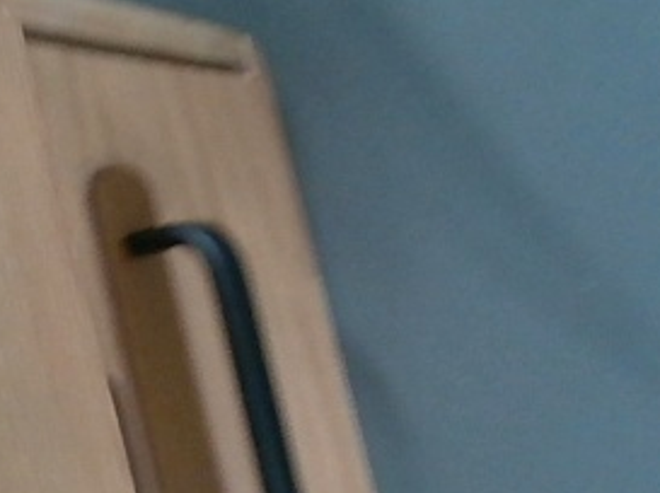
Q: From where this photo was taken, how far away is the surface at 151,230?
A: 275 millimetres
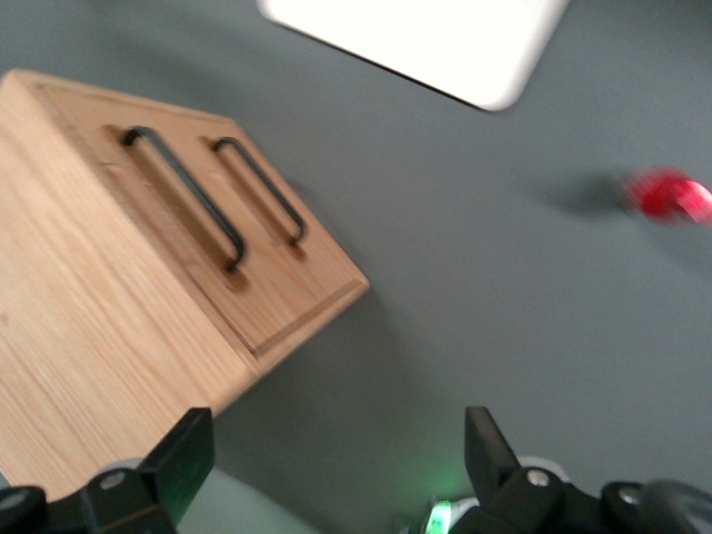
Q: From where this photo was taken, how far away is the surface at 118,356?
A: 344 millimetres
